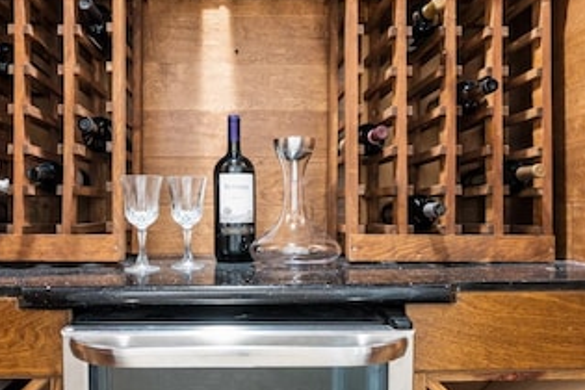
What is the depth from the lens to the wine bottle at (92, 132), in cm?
129.3
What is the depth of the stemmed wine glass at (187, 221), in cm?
118.7
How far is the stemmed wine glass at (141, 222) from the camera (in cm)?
116.3
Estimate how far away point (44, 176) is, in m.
1.288
